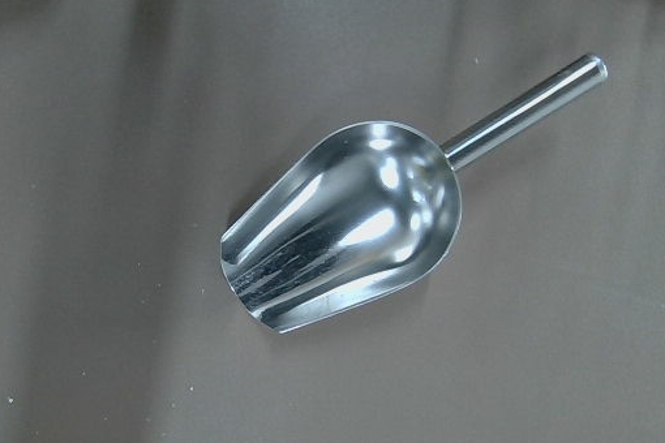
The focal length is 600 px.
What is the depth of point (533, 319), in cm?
38.7
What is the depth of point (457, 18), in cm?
37.6
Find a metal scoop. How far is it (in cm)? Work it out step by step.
Position in the image: (359, 219)
Edge pixels: (366, 122), (459, 222)
Apparent size = √((459 - 366)² + (222 - 122)²) = 137 px
True size ≈ 7.9 cm
Distance from the camera = focal length × true size / apparent size = 600 × 7.9 / 137 = 34.6 cm
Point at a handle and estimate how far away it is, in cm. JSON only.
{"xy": [586, 73], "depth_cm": 32.3}
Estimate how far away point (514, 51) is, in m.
0.377
